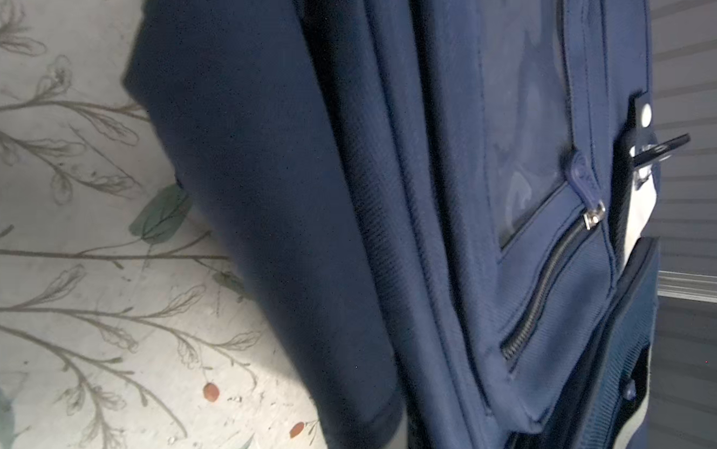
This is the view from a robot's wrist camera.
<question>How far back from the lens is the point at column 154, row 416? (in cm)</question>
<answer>13.8 centimeters.</answer>
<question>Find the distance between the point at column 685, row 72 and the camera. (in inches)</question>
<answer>17.4 inches.</answer>
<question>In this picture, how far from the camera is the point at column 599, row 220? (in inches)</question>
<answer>6.8 inches.</answer>
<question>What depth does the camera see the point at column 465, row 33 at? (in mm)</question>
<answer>81 millimeters.</answer>
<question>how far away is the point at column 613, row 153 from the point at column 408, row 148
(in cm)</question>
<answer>17.7 centimeters.</answer>
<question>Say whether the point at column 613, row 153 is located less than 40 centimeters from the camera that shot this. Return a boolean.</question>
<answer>True</answer>
